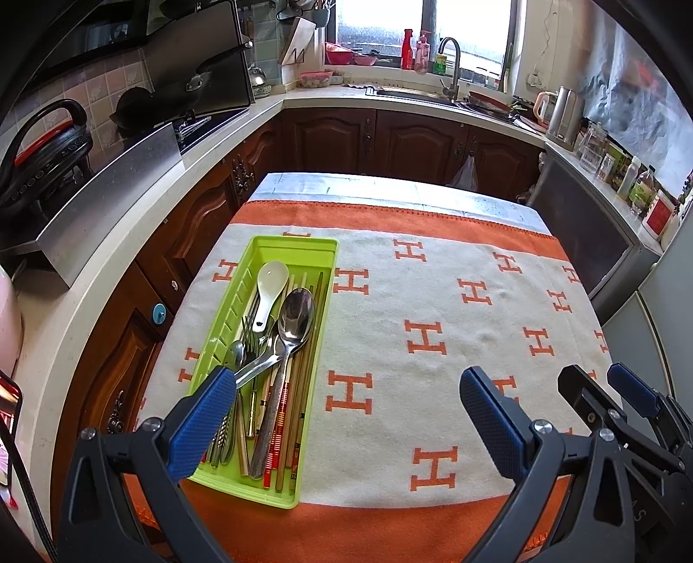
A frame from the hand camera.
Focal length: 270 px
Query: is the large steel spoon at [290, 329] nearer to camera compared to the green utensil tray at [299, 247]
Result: Yep.
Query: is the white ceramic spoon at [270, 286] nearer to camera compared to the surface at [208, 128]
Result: Yep.
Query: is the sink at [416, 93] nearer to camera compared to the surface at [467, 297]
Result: Nope.
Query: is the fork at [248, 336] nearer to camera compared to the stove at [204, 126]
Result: Yep.
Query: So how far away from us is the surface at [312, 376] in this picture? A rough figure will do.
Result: Roughly 22 cm from the viewpoint.
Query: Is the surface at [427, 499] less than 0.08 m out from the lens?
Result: Nope.
